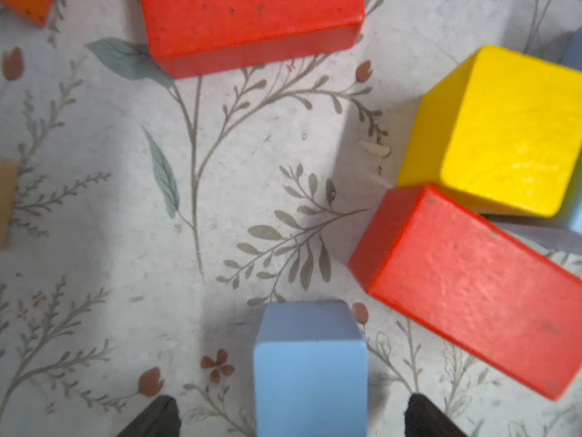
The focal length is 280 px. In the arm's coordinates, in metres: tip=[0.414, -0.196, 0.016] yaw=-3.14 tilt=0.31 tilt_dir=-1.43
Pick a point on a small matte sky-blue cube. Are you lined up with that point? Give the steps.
Small matte sky-blue cube: pixel (310, 383)
Where the gripper would land: (298, 408)
Gap right in the picture ~ 0.004 m
Gap up in the picture ~ 0.019 m
Picture right, in the arm's axes = (cos(yaw), sin(yaw)) = (cos(-3.14), sin(-3.14)) = (-1.000, -0.002)
Picture up, in the arm's axes = (-sin(yaw), cos(yaw)) = (0.002, -1.000)
Move = gap right * picture right + gap up * picture up = 0.004 * (-1.000, -0.002) + 0.019 * (0.002, -1.000) = (-0.004, -0.019) m
Target = tip + move = (0.414, -0.196) + (-0.004, -0.019) = (0.410, -0.215) m
Distance to move = sqrt((-0.004)**2 + (-0.019)**2) = 0.019 m
Lined up (within 0.02 m)? 0.019 < 0.02, so yes
